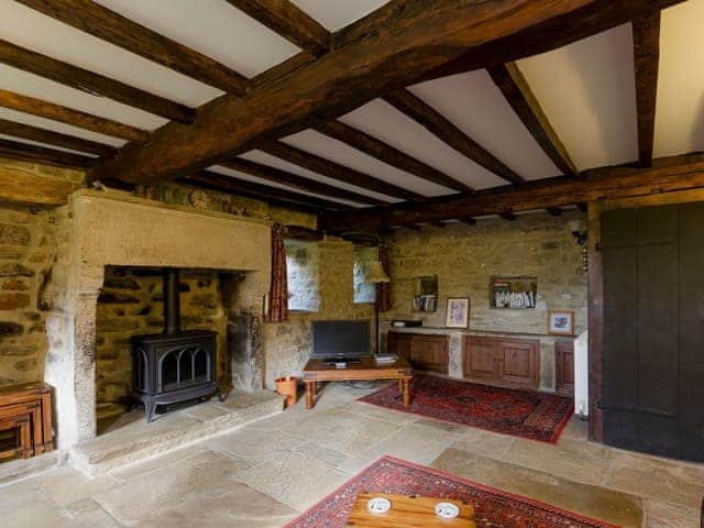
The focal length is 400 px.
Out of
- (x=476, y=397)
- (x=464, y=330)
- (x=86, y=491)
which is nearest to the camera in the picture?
(x=86, y=491)

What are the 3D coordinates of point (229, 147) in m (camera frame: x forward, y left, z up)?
(2.20, 0.68, 0.64)

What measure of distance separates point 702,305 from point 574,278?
2.01 metres

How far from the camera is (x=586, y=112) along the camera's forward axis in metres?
2.35

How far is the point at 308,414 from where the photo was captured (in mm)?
4031

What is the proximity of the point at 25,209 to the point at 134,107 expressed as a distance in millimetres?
1851

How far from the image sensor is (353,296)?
6.02 m

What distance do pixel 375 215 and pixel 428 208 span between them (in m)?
0.69

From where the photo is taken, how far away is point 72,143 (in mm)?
2699

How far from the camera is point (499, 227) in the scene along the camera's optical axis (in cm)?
548

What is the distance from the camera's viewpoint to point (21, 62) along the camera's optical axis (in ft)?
5.53

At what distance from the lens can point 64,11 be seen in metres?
1.40

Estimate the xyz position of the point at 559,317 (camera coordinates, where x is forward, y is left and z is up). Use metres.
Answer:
(5.00, -2.61, -0.67)

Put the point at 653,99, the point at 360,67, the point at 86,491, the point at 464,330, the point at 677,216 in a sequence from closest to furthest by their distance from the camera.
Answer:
the point at 360,67 < the point at 653,99 < the point at 86,491 < the point at 677,216 < the point at 464,330

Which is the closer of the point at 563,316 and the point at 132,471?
the point at 132,471

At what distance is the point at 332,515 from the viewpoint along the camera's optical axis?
2.27 metres

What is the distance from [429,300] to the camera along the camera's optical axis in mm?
6098

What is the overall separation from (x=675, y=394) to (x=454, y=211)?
2.46 m

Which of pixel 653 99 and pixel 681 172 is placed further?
pixel 681 172

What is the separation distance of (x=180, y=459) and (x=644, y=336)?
3.71 metres

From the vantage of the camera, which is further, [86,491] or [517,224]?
[517,224]

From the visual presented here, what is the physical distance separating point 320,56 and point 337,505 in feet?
7.94

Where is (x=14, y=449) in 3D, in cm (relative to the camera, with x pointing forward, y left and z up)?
(284, 241, -133)
